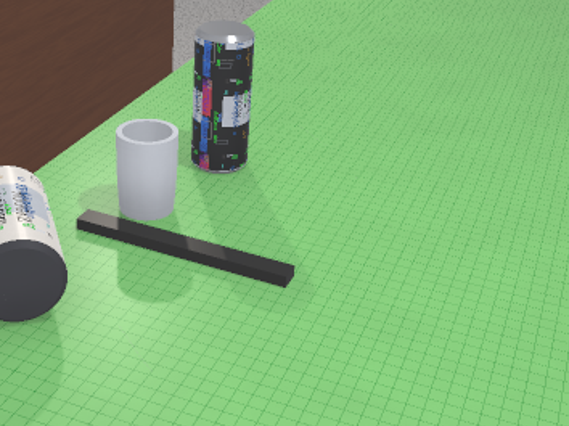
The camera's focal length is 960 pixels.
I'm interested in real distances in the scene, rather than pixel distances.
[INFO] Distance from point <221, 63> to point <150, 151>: 0.11 m
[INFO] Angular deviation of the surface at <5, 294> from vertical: 0 degrees
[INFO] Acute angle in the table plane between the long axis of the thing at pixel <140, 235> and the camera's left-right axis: 21 degrees
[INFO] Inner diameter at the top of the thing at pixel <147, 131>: 0.04 m
